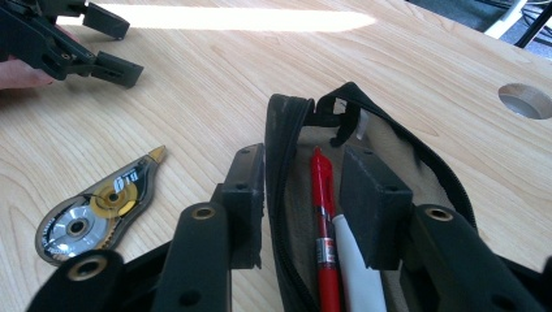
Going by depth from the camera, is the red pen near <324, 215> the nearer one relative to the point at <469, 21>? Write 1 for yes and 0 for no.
1
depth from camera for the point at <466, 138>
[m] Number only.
0.25
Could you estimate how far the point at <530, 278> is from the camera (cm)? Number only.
6
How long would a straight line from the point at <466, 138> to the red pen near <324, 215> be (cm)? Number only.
16
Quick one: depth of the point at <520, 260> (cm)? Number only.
19
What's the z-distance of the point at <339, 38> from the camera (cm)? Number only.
33
